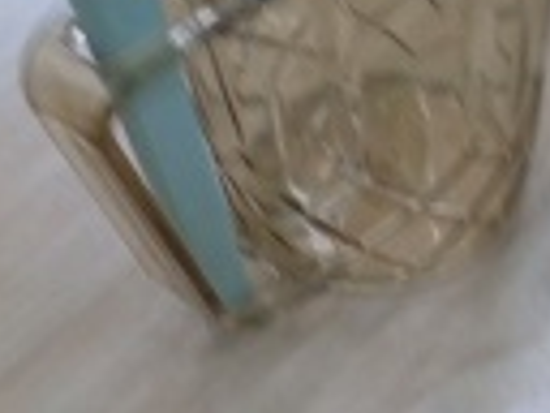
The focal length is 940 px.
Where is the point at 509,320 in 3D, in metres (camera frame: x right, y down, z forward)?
(0.049, 0.024, 0.198)

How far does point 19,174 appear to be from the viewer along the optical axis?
0.251m

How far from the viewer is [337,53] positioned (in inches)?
5.90

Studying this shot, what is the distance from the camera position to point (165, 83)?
0.140 meters

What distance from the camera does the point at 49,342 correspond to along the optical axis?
21.3cm

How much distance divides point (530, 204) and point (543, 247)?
0.041 ft

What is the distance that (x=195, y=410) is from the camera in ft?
0.639

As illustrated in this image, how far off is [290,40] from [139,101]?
0.026 meters

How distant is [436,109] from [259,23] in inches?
1.44

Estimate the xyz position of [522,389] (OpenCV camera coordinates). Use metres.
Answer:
(0.049, 0.037, 0.187)

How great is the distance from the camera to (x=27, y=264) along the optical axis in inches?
9.04

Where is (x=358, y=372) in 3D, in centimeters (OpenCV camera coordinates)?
(1.7, 3.5, 19.5)

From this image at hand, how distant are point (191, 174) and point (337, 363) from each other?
0.204ft

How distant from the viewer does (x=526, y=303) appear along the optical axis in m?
0.200

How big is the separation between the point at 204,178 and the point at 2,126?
0.411 feet

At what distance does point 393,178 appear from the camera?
17.6 cm

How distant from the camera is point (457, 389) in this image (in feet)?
0.621

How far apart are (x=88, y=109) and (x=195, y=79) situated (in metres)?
0.022
